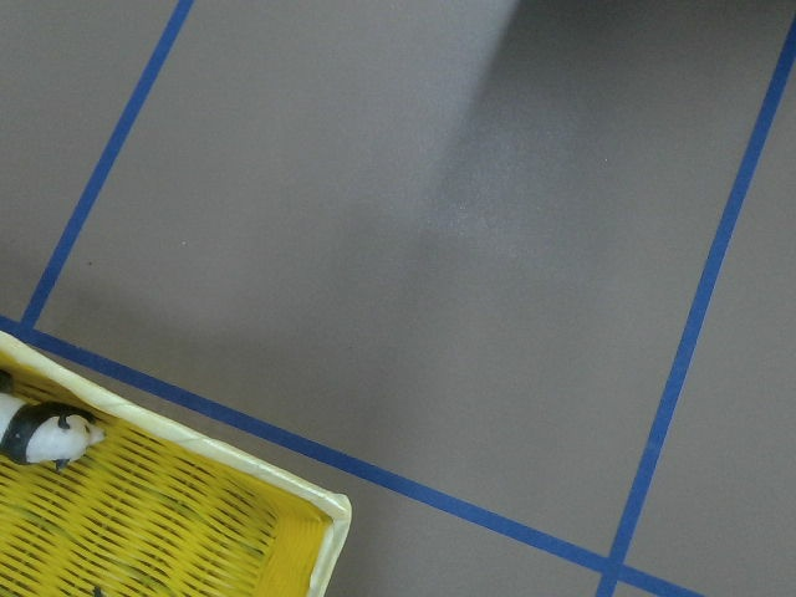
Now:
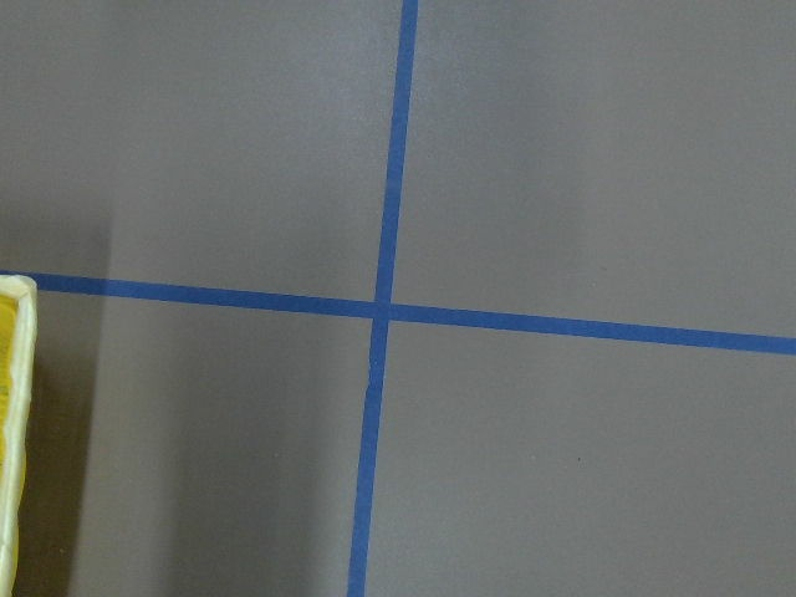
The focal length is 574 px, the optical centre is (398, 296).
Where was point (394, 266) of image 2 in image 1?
[636, 529]
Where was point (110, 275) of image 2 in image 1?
[368, 458]
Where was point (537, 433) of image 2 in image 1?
out of view
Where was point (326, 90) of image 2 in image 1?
[612, 339]
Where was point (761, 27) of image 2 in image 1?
out of view
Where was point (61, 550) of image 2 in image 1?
out of view
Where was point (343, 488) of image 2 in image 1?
out of view
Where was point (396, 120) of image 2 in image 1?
[671, 386]
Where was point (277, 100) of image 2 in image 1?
[565, 335]
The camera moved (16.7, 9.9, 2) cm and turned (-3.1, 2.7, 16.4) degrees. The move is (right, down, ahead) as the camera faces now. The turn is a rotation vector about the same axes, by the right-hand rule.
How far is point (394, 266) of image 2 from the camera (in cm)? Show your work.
In image 1: (636, 529)
Lens distortion: small
Corrected for the turn = (636, 529) rotated by (3.1, -2.7, -16.4) degrees = (651, 420)
Disparity in x = 651 - 394 = 257 px
Pixels from centre = 651 - 398 = 253 px
Depth = (focal length * move right - pixels from centre * move ahead) / disparity = (574 * 16.7 - 253 * 2) / 257 = (9585.8 - 506) / 257 = 9079.8 / 257 = 35.3 cm
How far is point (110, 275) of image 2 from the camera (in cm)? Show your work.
In image 1: (368, 458)
Lens distortion: small
Corrected for the turn = (368, 458) rotated by (3.1, -2.7, -16.4) degrees = (384, 431)
Disparity in x = 384 - 110 = 274 px
Pixels from centre = 384 - 398 = -14 px
Depth = (focal length * move right - pixels from centre * move ahead) / disparity = (574 * 16.7 - (-14) * 2) / 274 = (9585.8 - (-28)) / 274 = 9613.8 / 274 = 35.1 cm
